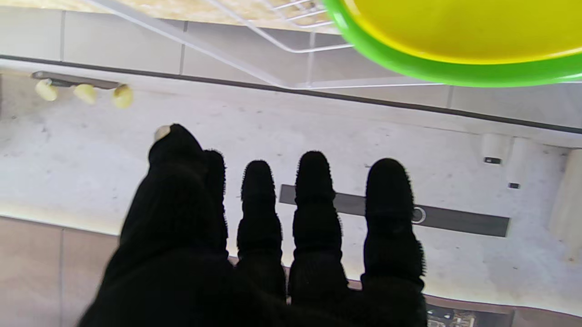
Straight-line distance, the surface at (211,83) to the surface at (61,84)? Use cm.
I get 28.5 cm.

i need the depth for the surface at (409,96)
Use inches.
The surface at (409,96) sits about 16.1 in away.

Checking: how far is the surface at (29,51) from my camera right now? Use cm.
Looks like 44.8 cm.

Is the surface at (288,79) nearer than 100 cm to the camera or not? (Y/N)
Y

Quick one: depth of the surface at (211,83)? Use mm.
Depth: 437 mm.

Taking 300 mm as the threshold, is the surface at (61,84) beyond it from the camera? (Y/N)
Y

